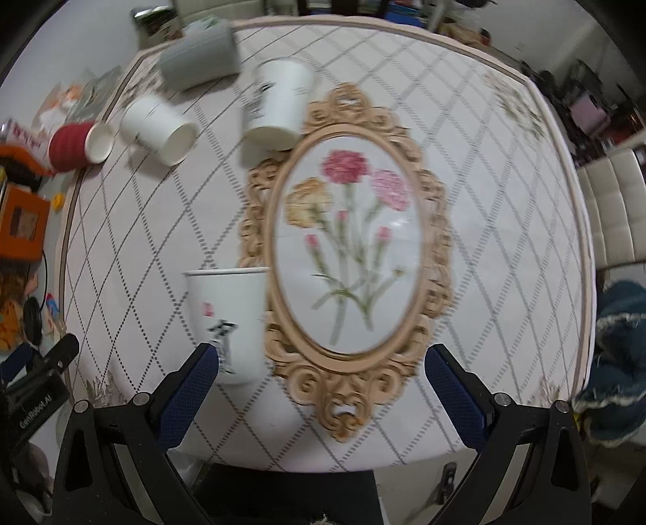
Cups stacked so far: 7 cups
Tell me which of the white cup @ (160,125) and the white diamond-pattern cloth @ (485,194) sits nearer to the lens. white cup
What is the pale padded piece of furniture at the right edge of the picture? Chair
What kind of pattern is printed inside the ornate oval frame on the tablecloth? Floral
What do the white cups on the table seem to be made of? Paper
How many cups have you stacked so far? I have stacked 7 cups so far.
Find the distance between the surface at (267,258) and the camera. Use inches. 8.9
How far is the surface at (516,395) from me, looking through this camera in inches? 8.6
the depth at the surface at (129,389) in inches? 8.2
